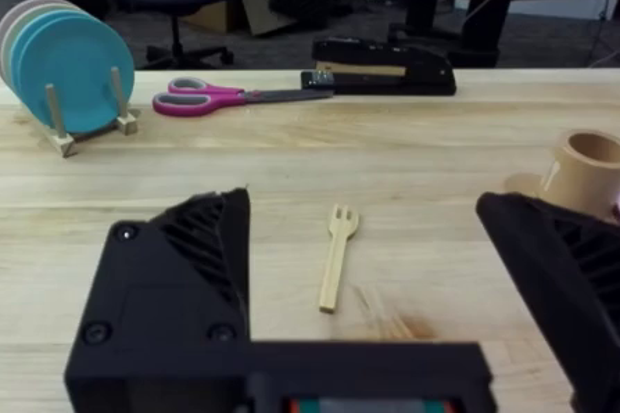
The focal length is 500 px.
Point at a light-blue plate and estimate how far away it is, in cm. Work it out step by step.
Position in the image: (75, 47)
Edge pixels: (36, 28), (113, 119)
Span in pixels = √((113 - 36)² + (119 - 28)²) = 119 px
Actual span ≈ 11.4 cm
Distance from the camera = focal length × actual span / span in pixels = 500 × 11.4 / 119 = 47.9 cm
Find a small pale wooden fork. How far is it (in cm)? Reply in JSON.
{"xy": [343, 218], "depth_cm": 42.7}
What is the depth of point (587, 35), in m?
2.932
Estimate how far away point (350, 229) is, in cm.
41.6
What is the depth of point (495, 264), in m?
0.389
